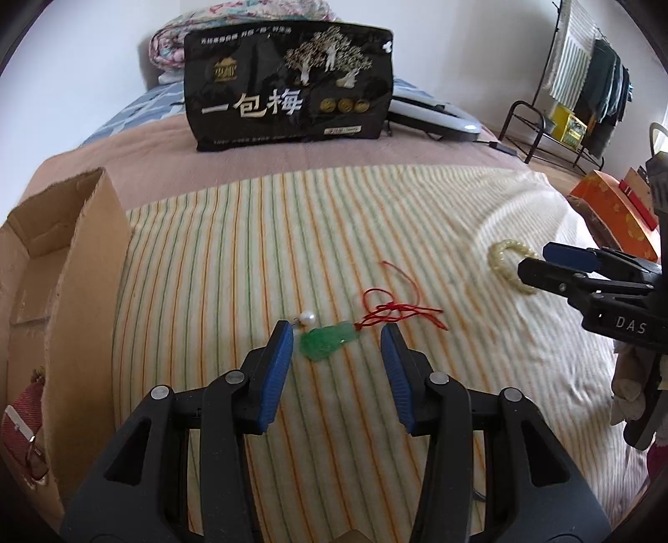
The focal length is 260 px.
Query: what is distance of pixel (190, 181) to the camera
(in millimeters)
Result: Approx. 210 mm
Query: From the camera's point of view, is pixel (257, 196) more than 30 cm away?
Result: No
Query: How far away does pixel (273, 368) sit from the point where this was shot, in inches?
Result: Approx. 3.3 in
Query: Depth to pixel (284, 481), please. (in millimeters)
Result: Approx. 82 mm
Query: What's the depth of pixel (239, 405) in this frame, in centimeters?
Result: Approx. 6.6 cm
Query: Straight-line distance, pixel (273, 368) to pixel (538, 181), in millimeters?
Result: Approx. 451 mm
